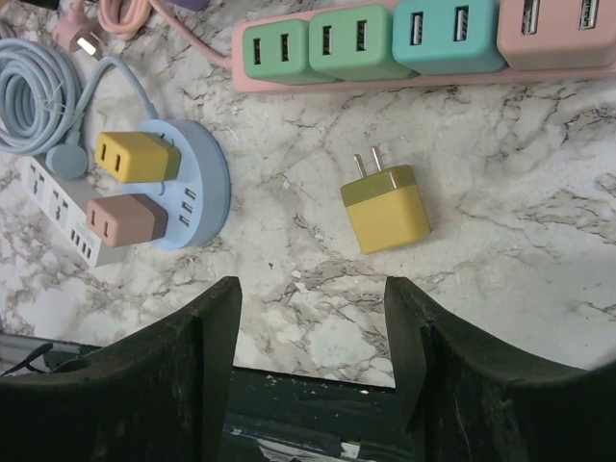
If a marble started at the white power strip and rolled straight toward the right edge of the photo, would it cross the photo's centre line?
(A) no (B) yes

B

Moving the white power strip away from the photo's centre by pulling: which side is the puller on, right or left?
(A) right (B) left

B

